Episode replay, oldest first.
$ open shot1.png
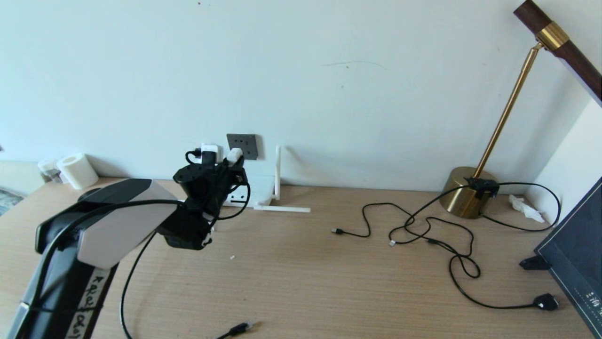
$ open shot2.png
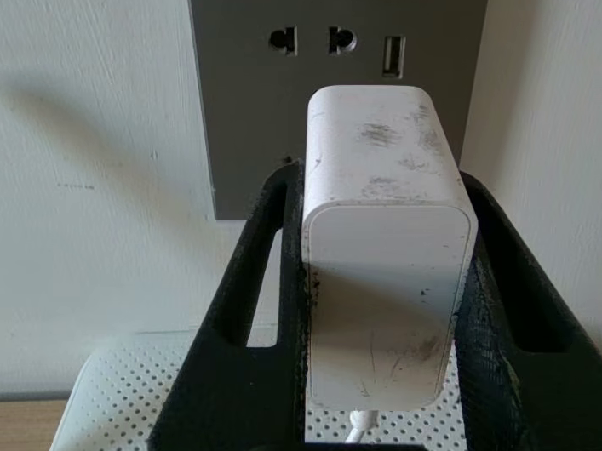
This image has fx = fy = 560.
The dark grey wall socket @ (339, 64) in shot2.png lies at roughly 16.9 centimetres from the camera.
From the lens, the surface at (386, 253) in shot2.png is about 9.5 centimetres away.
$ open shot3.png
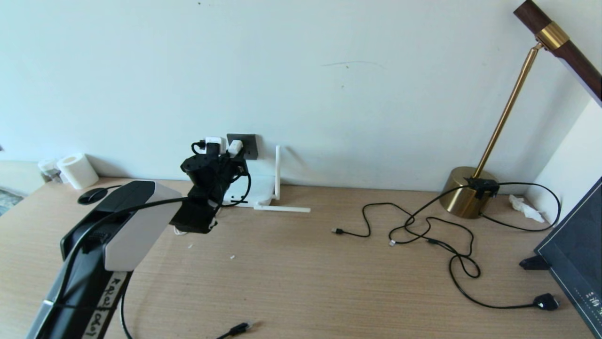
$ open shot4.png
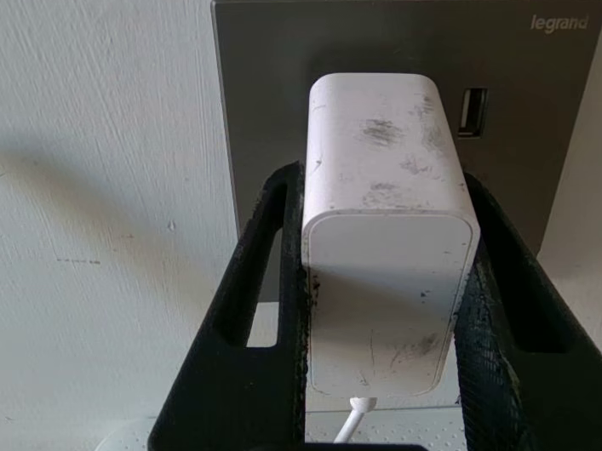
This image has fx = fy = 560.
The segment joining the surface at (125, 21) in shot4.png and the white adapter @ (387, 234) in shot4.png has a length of 8.1 centimetres.
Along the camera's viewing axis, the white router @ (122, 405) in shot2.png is 22.2 centimetres out.
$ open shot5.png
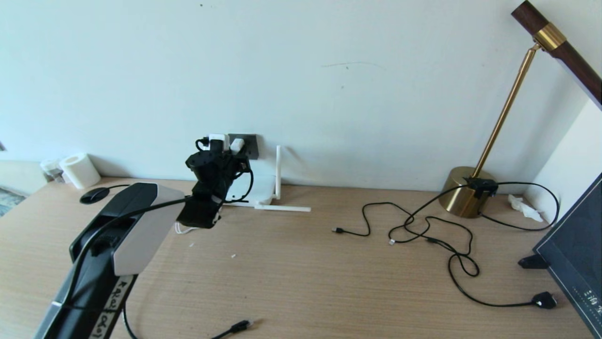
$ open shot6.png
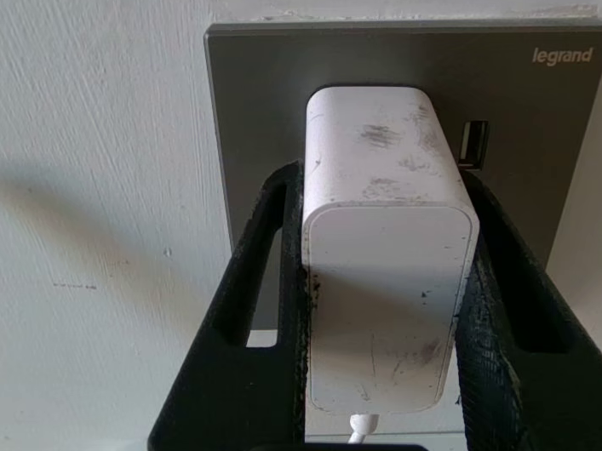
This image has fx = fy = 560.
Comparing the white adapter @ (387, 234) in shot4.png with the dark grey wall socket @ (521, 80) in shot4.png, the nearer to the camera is the white adapter.
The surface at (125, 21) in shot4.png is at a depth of 12.9 centimetres.
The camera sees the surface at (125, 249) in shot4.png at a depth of 16.4 centimetres.
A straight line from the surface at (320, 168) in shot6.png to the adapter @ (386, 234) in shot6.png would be 1.7 centimetres long.
